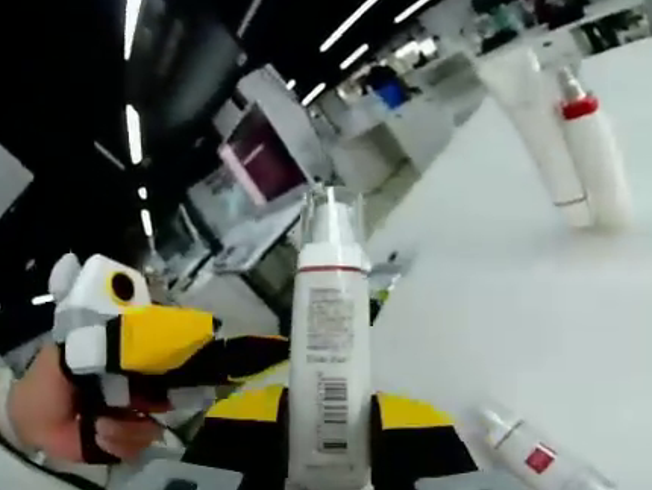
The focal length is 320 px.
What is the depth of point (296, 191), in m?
0.74
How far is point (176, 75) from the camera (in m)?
0.62
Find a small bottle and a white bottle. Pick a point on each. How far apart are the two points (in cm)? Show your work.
Small bottle: pixel (519, 449), depth: about 13.2 cm
White bottle: pixel (331, 392), depth: about 9.3 cm
Difference across the image: about 12.6 cm
Depth difference = 13.2 - 9.3 = 3.9 cm
Total distance = sqrt(difference across the image^2 + depth difference^2) = sqrt(12.6^2 + 3.9^2) = 13.2 cm
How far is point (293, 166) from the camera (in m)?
0.69
